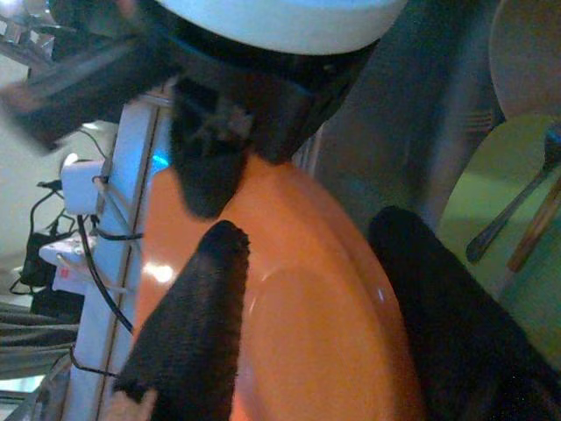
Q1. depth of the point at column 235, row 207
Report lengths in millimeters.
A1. Maybe 143 mm.

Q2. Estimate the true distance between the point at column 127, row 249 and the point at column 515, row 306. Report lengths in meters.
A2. That's roughly 0.426 m.

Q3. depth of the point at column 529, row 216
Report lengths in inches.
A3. About 11.0 in from the camera.

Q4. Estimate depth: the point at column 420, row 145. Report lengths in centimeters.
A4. I'd estimate 43.3 cm.

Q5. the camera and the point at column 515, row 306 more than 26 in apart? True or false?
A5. False

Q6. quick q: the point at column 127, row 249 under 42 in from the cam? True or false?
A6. True

